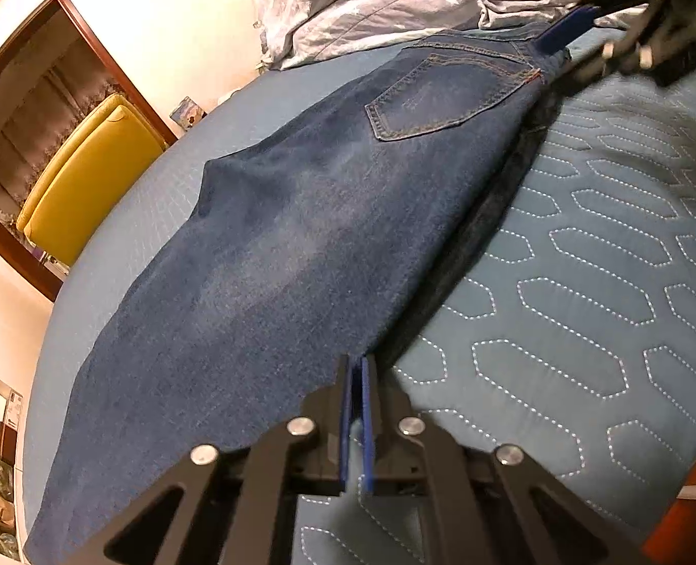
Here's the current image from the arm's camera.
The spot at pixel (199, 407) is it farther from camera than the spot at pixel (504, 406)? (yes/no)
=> yes
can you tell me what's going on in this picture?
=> a pair of blue jeans is laid out on a blue-grey surface with stitched outlines, with one black gripper at the bottom, another at the top right and a yellow chair in the background.
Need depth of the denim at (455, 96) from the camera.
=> approximately 0.213 m
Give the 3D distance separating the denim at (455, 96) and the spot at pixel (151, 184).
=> approximately 0.925 m
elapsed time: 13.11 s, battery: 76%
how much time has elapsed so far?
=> 13.11 s have elapsed.
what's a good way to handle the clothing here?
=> pinch the fabric firmly at an edge and lift it slowly so it doesn't bunch up.
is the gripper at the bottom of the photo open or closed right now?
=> closed or nearly closed
